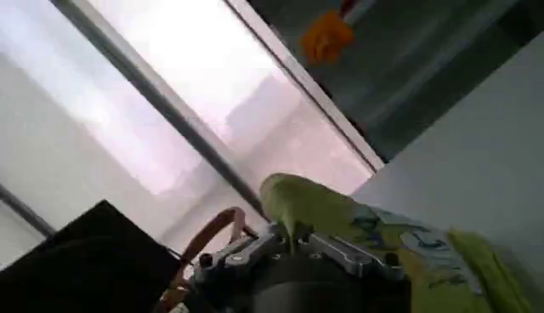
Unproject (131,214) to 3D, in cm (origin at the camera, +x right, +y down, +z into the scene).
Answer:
(-96.2, 37.1, 189.5)

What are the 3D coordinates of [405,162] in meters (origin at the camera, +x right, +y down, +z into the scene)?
(0.262, 0.006, 0.554)

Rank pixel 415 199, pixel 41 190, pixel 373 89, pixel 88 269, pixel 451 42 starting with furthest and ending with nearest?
pixel 41 190
pixel 373 89
pixel 451 42
pixel 88 269
pixel 415 199

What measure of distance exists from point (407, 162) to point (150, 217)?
1782 mm

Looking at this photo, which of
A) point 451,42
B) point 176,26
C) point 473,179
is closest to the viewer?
point 473,179

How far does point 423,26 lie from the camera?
1367 millimetres

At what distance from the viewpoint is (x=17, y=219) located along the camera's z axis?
1.906m

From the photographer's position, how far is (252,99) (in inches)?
65.80

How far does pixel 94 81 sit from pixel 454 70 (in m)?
2.007

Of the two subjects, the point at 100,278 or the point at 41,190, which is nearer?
the point at 100,278

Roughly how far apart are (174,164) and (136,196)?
351 mm

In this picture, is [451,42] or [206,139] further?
[206,139]

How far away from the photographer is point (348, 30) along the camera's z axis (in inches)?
40.50

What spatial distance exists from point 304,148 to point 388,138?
0.489 metres

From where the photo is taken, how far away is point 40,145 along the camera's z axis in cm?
178.9

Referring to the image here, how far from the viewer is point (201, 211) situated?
1882 millimetres

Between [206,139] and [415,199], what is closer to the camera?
[415,199]

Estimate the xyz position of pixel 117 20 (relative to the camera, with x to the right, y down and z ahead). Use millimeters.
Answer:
(-894, -801, 1600)

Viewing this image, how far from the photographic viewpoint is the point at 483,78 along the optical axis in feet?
4.525

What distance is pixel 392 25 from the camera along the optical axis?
4.476 ft

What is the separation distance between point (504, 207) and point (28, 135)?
7.687ft

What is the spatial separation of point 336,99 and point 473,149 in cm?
105.1

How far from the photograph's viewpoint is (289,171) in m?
1.771
